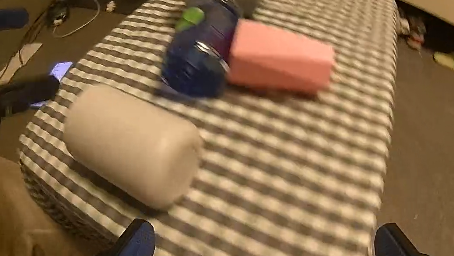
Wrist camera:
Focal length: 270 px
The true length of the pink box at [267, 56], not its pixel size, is 9.6 cm.
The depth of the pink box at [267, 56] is 23.6 cm.
